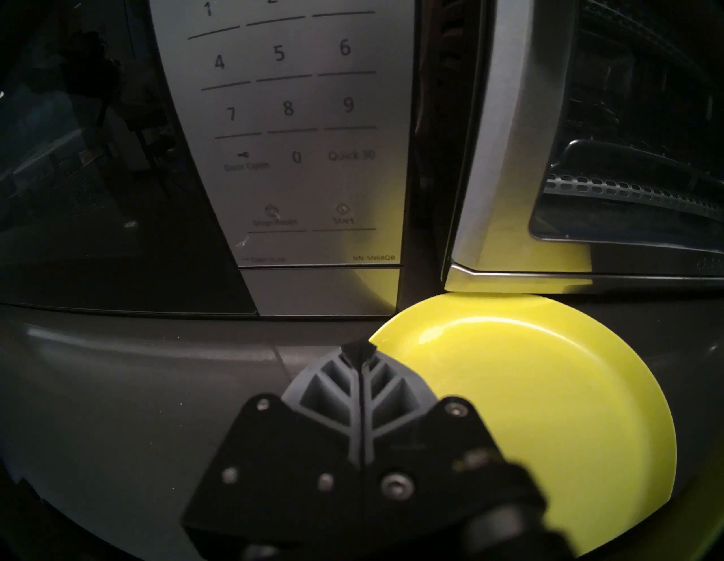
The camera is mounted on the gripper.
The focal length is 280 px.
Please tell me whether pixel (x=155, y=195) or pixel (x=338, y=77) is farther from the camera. pixel (x=155, y=195)
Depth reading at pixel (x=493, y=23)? roughly 3.0 inches
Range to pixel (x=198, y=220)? roughly 4.8 inches
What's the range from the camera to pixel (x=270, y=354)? roughly 6.7 inches
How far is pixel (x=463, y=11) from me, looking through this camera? roughly 3.3 inches
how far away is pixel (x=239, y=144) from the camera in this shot roughly 3.8 inches
